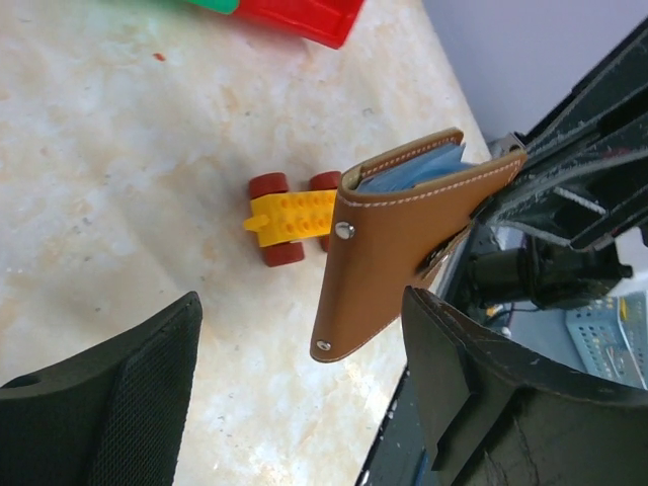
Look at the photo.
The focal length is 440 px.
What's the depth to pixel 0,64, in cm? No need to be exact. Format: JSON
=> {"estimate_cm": 20}
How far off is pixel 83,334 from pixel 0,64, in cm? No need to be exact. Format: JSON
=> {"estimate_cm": 14}
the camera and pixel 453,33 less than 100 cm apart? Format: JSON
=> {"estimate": true}
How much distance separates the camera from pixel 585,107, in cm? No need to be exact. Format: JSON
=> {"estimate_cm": 19}
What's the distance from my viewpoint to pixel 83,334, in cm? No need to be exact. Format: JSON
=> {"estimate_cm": 21}
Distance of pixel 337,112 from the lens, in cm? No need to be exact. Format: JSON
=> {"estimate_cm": 40}
